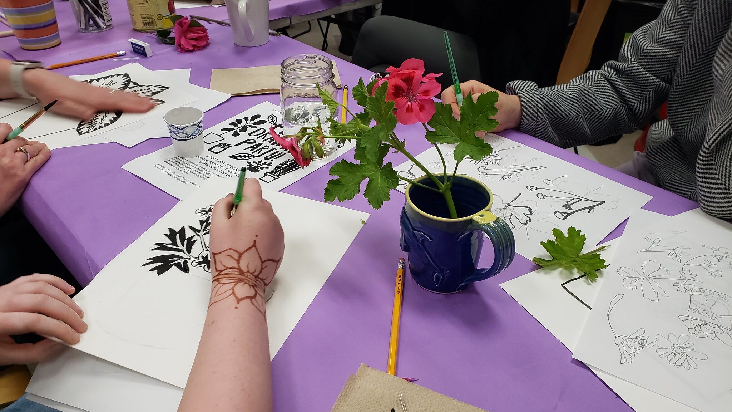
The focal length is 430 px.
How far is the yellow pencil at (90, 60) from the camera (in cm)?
109.4
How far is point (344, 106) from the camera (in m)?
0.961
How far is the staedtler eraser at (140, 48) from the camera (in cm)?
114.8
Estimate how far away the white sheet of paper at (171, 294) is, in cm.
54.6
